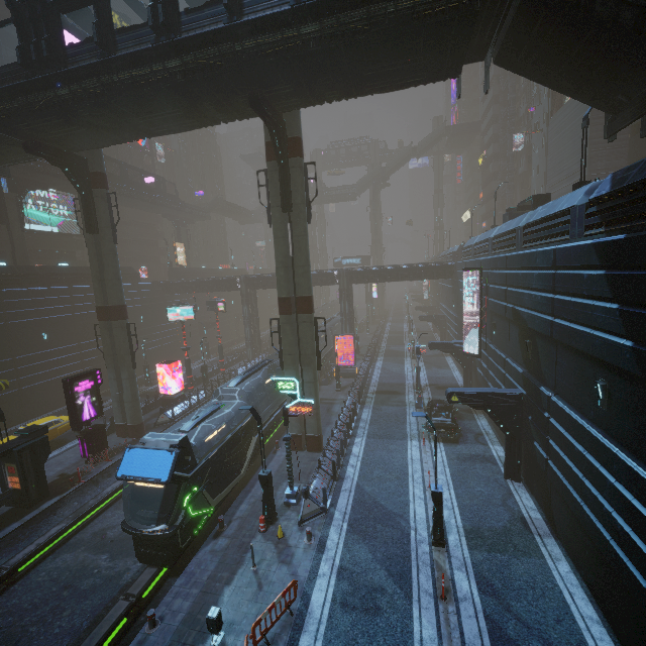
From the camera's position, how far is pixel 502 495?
16.1 m

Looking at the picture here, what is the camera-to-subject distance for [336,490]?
17.3 metres

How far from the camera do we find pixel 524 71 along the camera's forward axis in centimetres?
1427

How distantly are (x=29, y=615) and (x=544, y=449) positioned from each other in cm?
2196

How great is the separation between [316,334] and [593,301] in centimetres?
1342

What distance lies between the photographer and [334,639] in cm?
1020

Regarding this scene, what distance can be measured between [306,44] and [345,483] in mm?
20364

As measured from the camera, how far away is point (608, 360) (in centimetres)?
941

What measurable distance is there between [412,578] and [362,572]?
1836mm

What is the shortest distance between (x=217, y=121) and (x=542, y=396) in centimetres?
2139

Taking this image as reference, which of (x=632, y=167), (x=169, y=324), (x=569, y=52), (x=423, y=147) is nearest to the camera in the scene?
(x=632, y=167)

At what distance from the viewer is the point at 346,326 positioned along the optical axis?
43.7m

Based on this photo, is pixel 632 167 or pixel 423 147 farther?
pixel 423 147

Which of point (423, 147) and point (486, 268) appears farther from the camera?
point (423, 147)

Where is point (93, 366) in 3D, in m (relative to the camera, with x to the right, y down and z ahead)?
(-25.44, 4.86, 35.78)

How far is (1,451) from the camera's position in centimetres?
1650

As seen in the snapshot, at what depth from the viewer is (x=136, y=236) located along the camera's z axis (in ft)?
183

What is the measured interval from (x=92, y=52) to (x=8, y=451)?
1973cm

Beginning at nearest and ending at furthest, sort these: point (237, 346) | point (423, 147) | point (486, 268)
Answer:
point (486, 268) < point (237, 346) < point (423, 147)

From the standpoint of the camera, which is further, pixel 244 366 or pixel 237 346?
pixel 237 346

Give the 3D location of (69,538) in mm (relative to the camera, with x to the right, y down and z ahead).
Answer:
(-12931, 10977, 16453)

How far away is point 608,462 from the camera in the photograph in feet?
31.3

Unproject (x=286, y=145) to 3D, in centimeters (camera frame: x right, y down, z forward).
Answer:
(-207, -996, 1816)
